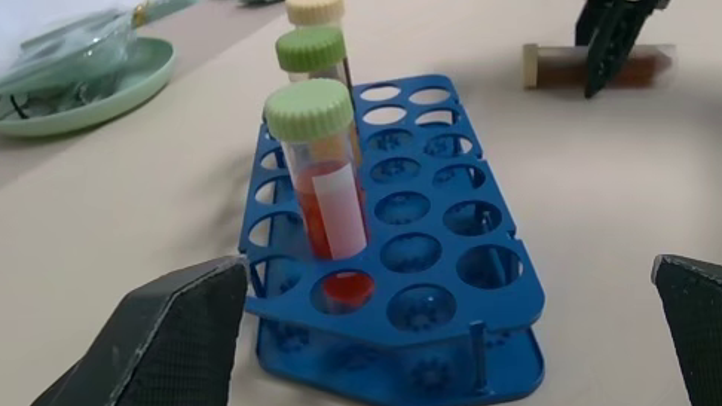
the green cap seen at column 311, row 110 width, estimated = 0.033 metres
